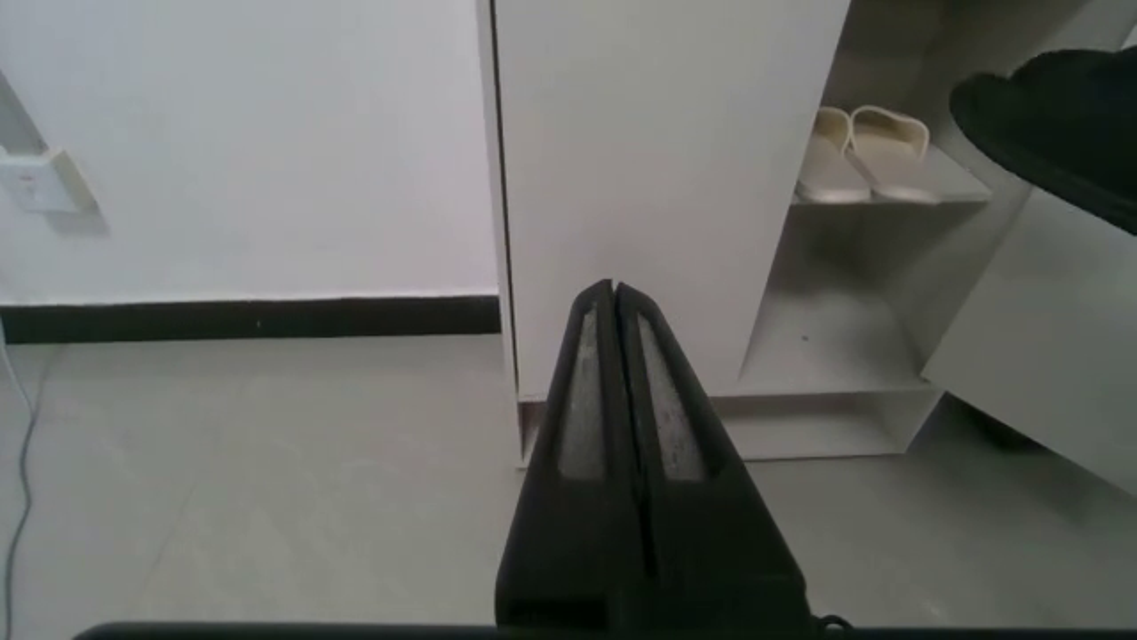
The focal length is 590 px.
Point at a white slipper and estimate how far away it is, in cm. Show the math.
Location: (890, 134)
Opposite edges: (850, 155), (924, 155)
Size in pixels = 924 - 850 = 74 px
Real size ~ 8.6 cm
Depth = focal length * real size / size in pixels = 590 * 8.6 / 74 = 68.6 cm
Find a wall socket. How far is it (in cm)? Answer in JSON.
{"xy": [41, 178], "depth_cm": 75.6}
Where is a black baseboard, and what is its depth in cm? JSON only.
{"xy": [352, 317], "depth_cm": 94.0}
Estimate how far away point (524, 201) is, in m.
0.50
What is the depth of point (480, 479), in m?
0.78
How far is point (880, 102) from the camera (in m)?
0.78
